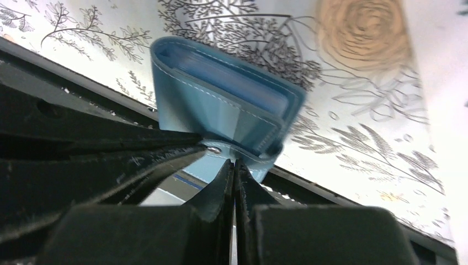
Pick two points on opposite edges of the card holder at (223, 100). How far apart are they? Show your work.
Actual size ≈ 6.8 cm
Opposite edges: (154, 89), (282, 147)
Size in the image = √((282 − 154)² + (147 − 89)²) = 141 px
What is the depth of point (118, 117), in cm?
20.9
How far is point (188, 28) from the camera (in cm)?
11.3
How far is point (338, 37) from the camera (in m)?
0.09
